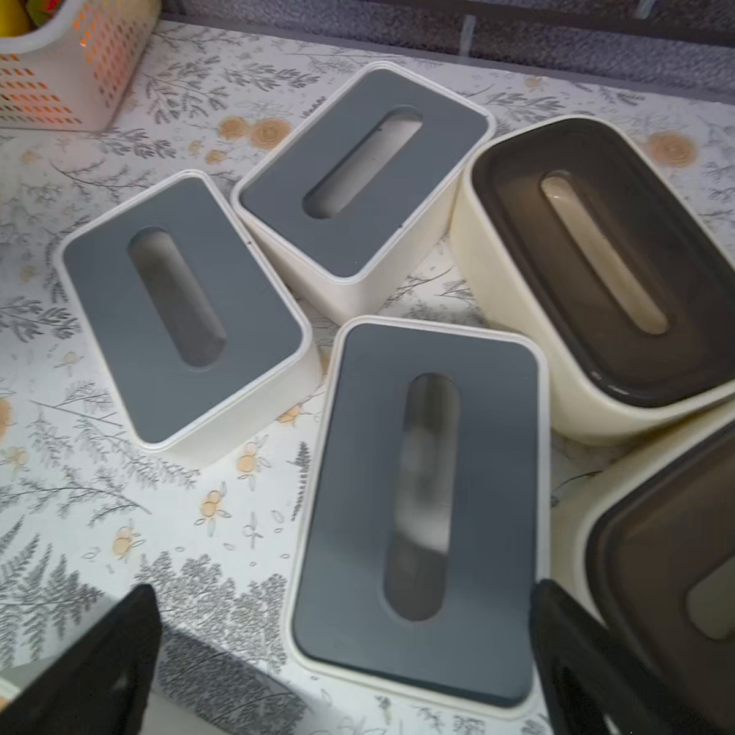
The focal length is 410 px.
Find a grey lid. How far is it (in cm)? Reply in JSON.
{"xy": [173, 391], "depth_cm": 25.0}
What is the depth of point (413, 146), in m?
0.309
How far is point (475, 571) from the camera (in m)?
0.205
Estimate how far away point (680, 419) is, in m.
0.225
